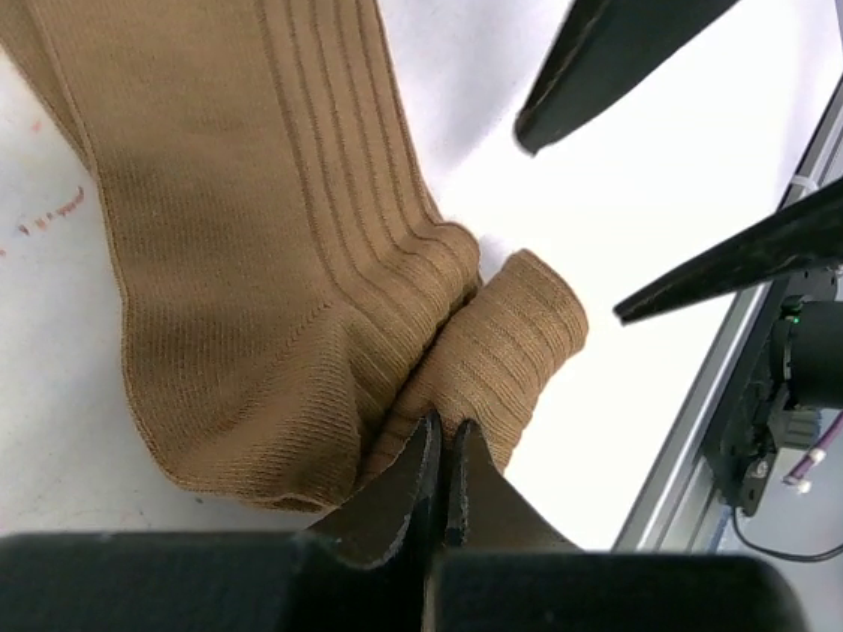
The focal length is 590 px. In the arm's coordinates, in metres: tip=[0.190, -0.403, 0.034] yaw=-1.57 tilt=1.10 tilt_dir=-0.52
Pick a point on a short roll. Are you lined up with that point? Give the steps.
Short roll: pixel (506, 331)
Where the gripper would land if lowered vertically: (396, 423)
Offset right in the picture: about 0.009 m
Offset up in the picture: about 0.026 m
Picture right, in the arm's axes = (cos(yaw), sin(yaw)) = (cos(-1.57), sin(-1.57)) = (0.001, -1.000)
Picture up, in the arm's axes = (-sin(yaw), cos(yaw)) = (1.000, 0.001)
Move = offset right * picture right + offset up * picture up = 0.009 * (0.001, -1.000) + 0.026 * (1.000, 0.001) = (0.026, -0.009) m
New position = tip + move = (0.190, -0.403) + (0.026, -0.009) = (0.216, -0.412) m
Distance to move = sqrt(0.026^2 + (-0.009)^2) = 0.028 m
Lined up (within 0.02 m)? 0.028 >= 0.02, so no
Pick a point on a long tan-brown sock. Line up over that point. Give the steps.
Long tan-brown sock: pixel (270, 253)
Where the gripper would land if lowered vertically: (396, 423)
Offset right in the picture: about -0.042 m
Offset up in the picture: about 0.041 m
Picture right, in the arm's axes = (cos(yaw), sin(yaw)) = (cos(-1.57), sin(-1.57)) = (0.001, -1.000)
Picture up, in the arm's axes = (-sin(yaw), cos(yaw)) = (1.000, 0.001)
Move = offset right * picture right + offset up * picture up = -0.042 * (0.001, -1.000) + 0.041 * (1.000, 0.001) = (0.041, 0.042) m
New position = tip + move = (0.190, -0.403) + (0.041, 0.042) = (0.231, -0.361) m
Distance to move = sqrt(0.041^2 + 0.042^2) = 0.059 m
Lined up to begin with (within 0.02 m)? 0.059 >= 0.02, so no
